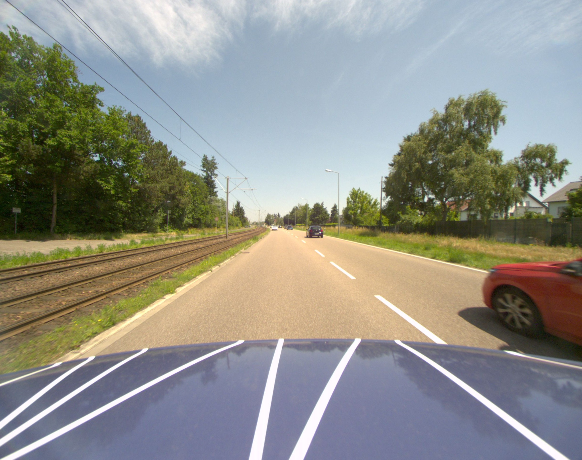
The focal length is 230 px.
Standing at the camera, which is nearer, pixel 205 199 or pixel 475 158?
pixel 475 158

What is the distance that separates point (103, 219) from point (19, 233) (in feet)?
22.5

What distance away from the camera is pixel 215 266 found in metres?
9.08

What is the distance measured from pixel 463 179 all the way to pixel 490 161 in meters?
2.19

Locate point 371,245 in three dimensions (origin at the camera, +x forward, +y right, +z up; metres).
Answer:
(17.22, 5.94, -1.17)

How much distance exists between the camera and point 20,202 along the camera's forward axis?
20209 millimetres

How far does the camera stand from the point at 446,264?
31.3 feet

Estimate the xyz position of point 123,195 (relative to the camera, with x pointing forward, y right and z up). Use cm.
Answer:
(2567, -1975, 400)

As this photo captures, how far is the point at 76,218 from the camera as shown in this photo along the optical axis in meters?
23.2

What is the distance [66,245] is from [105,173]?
24.5 feet

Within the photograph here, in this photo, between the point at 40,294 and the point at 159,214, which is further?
the point at 159,214

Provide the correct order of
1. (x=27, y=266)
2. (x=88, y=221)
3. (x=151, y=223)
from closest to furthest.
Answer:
(x=27, y=266) < (x=88, y=221) < (x=151, y=223)

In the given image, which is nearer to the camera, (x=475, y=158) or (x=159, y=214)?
(x=475, y=158)

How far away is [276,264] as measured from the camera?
384 inches

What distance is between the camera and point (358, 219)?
57111 mm

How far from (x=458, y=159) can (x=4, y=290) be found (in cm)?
2828

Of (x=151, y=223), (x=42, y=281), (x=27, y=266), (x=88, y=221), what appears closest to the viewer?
(x=42, y=281)

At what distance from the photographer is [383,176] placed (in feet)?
138

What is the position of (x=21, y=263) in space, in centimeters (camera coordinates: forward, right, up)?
(841, -1054, -129)

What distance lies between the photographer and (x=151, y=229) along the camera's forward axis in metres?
31.0

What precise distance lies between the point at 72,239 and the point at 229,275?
75.7 ft

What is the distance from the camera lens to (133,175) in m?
23.2

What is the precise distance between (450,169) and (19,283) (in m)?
30.2
